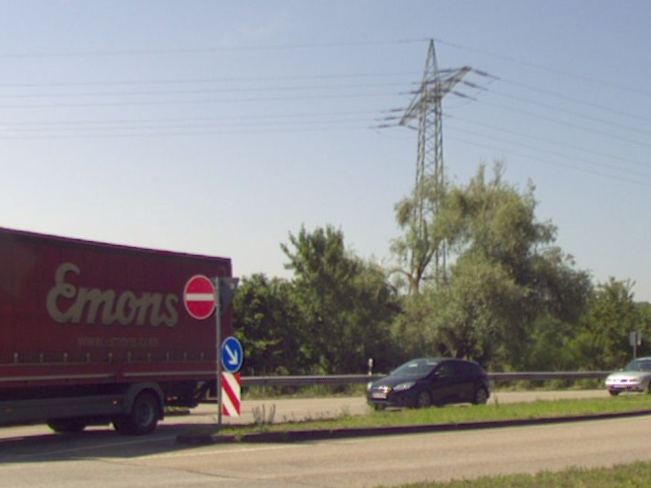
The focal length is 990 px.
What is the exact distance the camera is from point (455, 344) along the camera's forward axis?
51929mm

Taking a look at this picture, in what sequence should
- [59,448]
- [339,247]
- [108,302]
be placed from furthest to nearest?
1. [339,247]
2. [108,302]
3. [59,448]

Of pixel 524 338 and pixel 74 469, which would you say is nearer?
pixel 74 469

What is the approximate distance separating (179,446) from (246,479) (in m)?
4.65

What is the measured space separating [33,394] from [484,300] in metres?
32.9

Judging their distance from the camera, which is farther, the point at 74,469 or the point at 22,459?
the point at 22,459

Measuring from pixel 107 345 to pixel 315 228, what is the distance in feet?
97.3

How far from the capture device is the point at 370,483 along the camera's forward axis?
443 inches

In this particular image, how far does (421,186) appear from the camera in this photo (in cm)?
5924

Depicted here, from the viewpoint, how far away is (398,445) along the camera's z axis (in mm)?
15987

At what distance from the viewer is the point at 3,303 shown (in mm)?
16519

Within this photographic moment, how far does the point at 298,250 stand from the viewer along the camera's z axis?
160ft

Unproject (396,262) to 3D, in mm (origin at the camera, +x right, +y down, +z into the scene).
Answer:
(3924, 1014, 54161)

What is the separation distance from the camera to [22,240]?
16992 millimetres

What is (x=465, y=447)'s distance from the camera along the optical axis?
15360 millimetres

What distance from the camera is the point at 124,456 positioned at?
1477 centimetres

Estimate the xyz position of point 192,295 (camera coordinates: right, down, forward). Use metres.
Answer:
(-2.36, 0.91, 17.66)

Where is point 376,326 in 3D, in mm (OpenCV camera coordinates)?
(2606, 4003, 49024)

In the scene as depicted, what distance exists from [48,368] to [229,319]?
17.4 feet

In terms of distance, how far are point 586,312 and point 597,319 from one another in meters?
12.1

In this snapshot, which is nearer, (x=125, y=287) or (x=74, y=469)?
(x=74, y=469)

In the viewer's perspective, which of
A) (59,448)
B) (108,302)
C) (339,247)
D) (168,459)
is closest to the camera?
(168,459)

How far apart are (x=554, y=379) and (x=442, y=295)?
31.8ft
